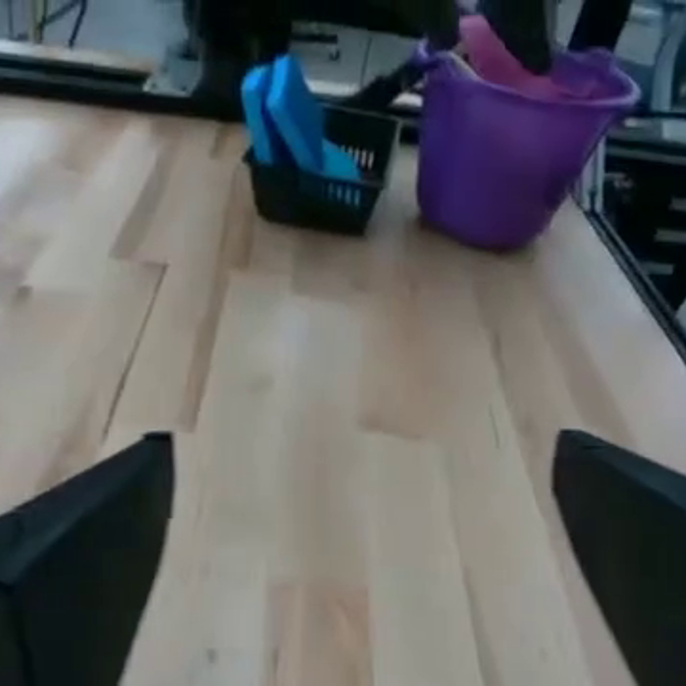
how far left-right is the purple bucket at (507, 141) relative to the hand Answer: 12.5 cm right.
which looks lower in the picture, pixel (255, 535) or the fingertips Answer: Pixel (255, 535).
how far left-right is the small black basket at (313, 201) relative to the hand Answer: 1.1 cm left.
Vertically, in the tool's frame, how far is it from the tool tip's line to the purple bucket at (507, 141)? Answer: 4.4 cm up.
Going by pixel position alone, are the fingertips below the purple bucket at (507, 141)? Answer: Yes.
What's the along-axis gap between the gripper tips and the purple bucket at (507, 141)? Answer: 35.8 cm.
